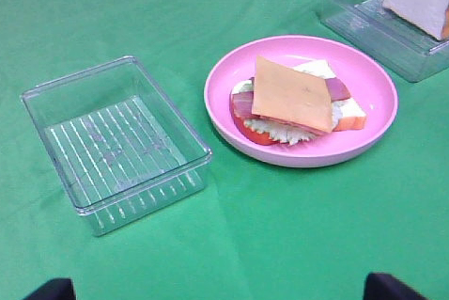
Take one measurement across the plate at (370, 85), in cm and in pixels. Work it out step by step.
Real span ~ 20.8 cm
Edge pixels: (205, 101), (397, 101)
Span in the image = 397 - 205 = 192 px
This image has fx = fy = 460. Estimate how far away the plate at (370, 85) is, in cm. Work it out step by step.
Depth = focal length * real span / span in the image = 460 * 20.8 / 192 = 49.8 cm
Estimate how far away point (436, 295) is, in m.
0.39
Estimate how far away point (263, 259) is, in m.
0.41
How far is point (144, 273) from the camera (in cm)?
40.5
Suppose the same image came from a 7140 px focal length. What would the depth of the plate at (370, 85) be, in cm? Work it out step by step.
Depth = focal length * real span / span in the image = 7140 * 20.8 / 192 = 773.5 cm
